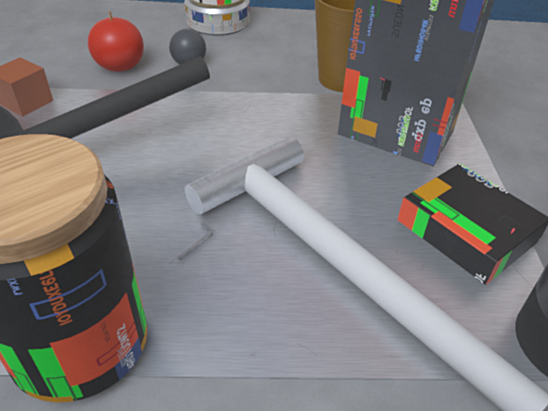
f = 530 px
depth to the ball at (187, 46) = 59.1 centimetres
true distance the box at (473, 221) to the ball at (187, 46) = 36.8 centimetres
depth to the box at (473, 221) = 40.1 centimetres
deeper of pixel (530, 336) and the cube at (21, 86) = the cube at (21, 86)
